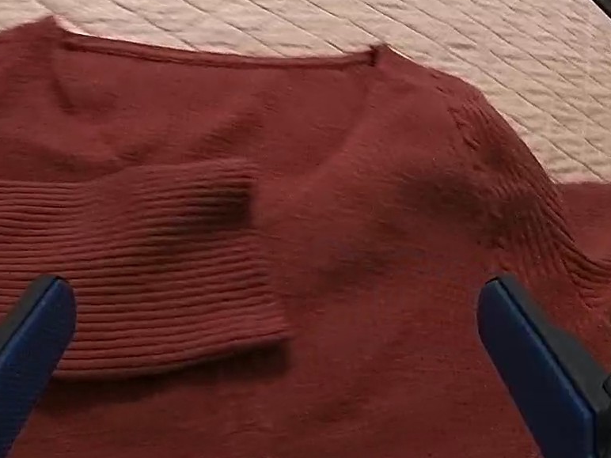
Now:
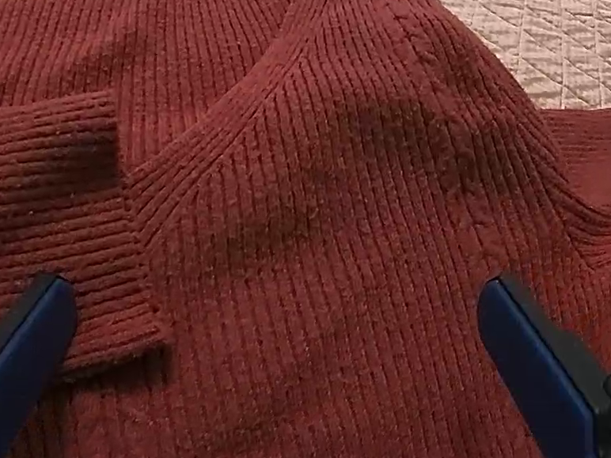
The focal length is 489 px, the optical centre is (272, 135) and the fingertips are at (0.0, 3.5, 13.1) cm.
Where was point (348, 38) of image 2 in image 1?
[413, 125]
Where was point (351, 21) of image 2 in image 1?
[415, 111]
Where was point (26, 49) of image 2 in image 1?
[164, 117]
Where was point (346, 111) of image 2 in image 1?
[411, 183]
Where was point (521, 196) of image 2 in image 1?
[537, 250]
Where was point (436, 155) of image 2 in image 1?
[475, 217]
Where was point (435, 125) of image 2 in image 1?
[476, 195]
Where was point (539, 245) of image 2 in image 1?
[549, 287]
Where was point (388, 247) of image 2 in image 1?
[438, 282]
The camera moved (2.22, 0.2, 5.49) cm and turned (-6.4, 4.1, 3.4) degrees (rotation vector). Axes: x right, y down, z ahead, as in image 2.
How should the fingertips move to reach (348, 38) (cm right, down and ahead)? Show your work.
In image 1: (413, 125)
Lens distortion: too large to triangulate
Estimated depth ≈ 17.5 cm
Right of the camera ≈ 2.8 cm
Down from the camera ≈ -3.6 cm
From the fingertips = (right, down, depth) - fingertips = (2.8, -3.6, 17.5) - (0.0, 3.5, 13.1) = (2.8, -7.1, 4.4) cm
Between the fingers? no
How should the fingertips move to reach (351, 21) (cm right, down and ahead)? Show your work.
In image 1: (415, 111)
Lens distortion: too large to triangulate
Estimated depth ≈ 18.0 cm
Right of the camera = (x - centre x) · depth / focal length = (351 - 272) · 18.0 / 489 = 2.9 cm
Down from the camera = (y - centre y) · depth / focal length = (21 - 135) · 18.0 / 489 = -4.2 cm
From the fingertips = (right, down, depth) - fingertips = (2.9, -4.2, 18.0) - (0.0, 3.5, 13.1) = (2.9, -7.7, 4.9) cm
Between the fingers? no
